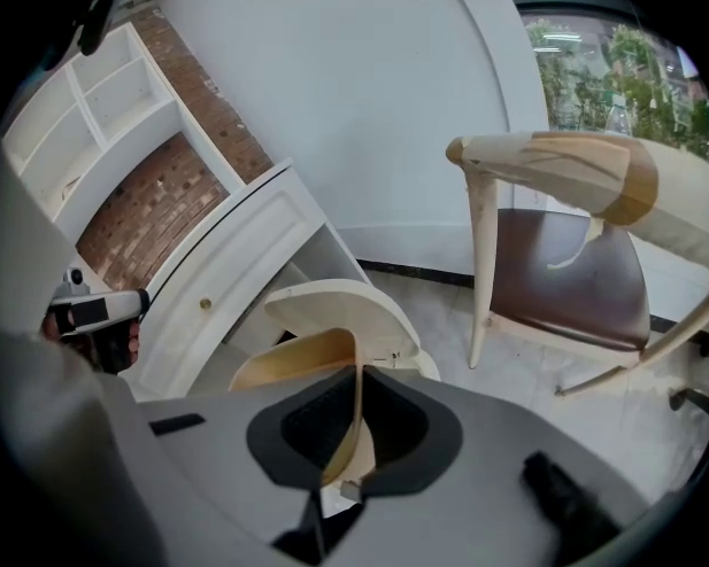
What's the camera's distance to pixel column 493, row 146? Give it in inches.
3.1 inches.
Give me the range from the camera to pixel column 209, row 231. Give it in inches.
9.5 inches.
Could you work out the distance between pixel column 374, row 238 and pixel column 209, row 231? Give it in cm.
73.8 centimeters.
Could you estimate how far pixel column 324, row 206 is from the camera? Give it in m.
0.905 meters.
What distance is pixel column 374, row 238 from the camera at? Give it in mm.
874 millimeters.
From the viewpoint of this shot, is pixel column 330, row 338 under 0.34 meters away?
Yes.
